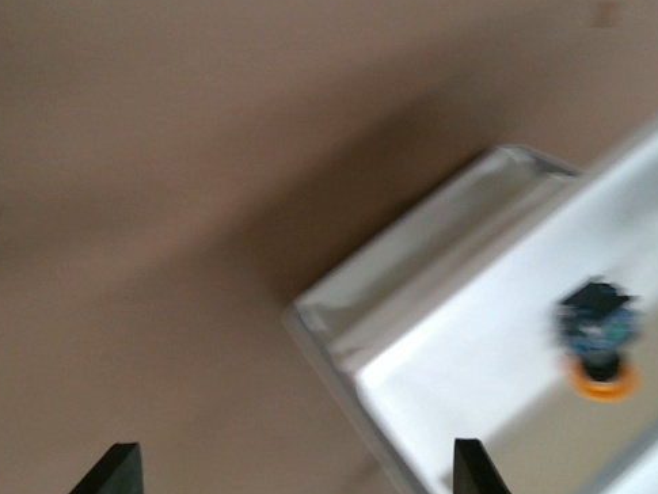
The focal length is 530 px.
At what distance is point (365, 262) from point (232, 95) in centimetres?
19.3

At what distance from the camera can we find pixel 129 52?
0.335m

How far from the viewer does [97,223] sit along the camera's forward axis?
37.6 centimetres

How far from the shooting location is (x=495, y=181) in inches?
19.90

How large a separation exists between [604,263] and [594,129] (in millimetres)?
229

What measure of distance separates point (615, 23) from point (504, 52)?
0.139m

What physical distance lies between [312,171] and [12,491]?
1.234ft

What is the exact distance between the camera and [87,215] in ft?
1.215

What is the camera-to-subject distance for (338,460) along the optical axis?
2.099 feet

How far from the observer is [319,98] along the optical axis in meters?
0.408

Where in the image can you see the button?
(597,334)

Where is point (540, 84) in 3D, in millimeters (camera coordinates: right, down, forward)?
(204, -156, 503)

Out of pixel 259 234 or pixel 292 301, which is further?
pixel 292 301

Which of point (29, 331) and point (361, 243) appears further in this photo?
point (361, 243)

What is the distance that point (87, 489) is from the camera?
0.400 ft

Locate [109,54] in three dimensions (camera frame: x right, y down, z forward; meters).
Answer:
(-0.138, -0.121, 0.331)

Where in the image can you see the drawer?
[466, 342]

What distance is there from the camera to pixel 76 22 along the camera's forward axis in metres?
0.315

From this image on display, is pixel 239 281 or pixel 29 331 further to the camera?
pixel 239 281
